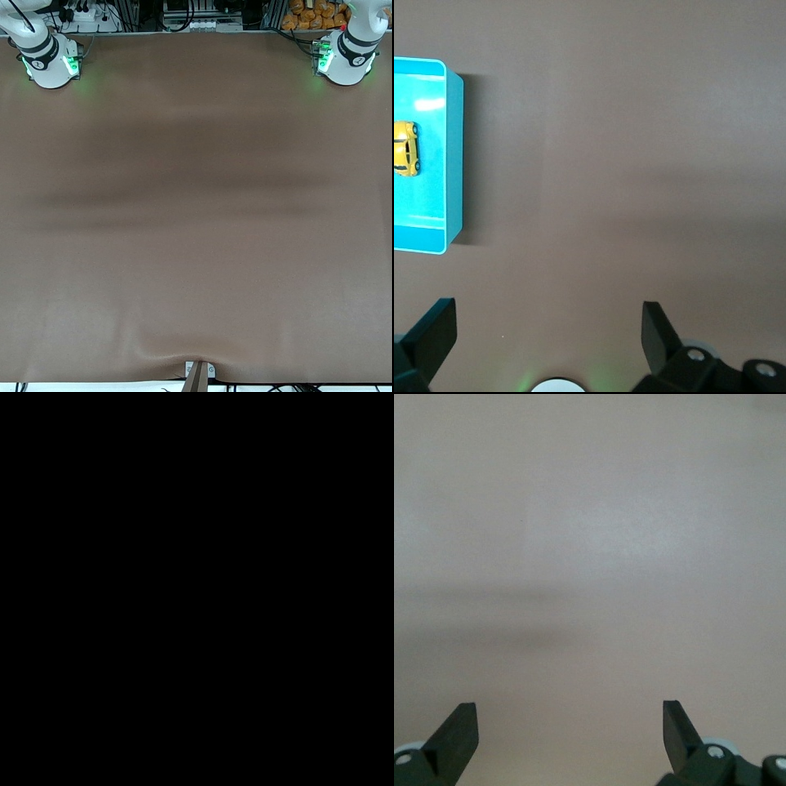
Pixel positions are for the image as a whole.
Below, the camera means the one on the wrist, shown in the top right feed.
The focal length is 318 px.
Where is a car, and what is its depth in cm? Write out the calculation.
Pixel: (403, 149)
Opposite edges: (403, 121), (403, 176)
Size in the image = 176 - 121 = 55 px
True size ≈ 10.2 cm
Depth = focal length * true size / size in the image = 318 * 10.2 / 55 = 59.0 cm
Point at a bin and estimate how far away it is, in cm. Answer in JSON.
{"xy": [454, 156], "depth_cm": 56.9}
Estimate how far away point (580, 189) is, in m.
0.622
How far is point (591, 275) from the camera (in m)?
0.660
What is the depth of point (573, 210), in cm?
63.2
